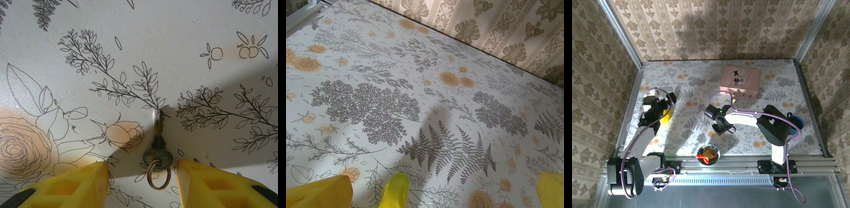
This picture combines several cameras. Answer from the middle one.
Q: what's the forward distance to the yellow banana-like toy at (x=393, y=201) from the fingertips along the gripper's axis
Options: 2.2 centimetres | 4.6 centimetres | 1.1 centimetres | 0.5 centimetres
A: 4.6 centimetres
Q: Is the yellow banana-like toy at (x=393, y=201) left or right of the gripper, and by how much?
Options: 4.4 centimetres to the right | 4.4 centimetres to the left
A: 4.4 centimetres to the left
